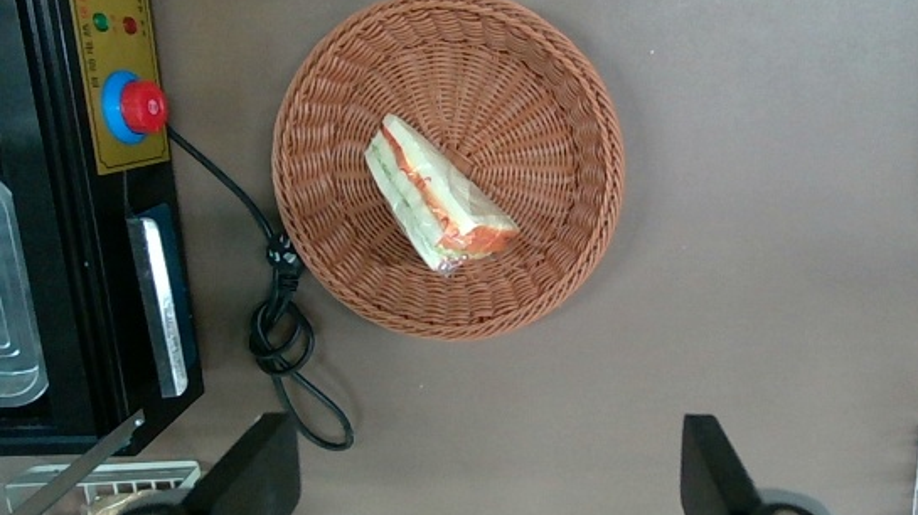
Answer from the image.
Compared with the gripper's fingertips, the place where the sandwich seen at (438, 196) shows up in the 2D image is higher.
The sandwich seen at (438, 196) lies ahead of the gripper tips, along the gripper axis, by 13 inches.
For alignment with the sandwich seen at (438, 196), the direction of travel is left.
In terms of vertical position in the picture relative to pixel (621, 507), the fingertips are further up.
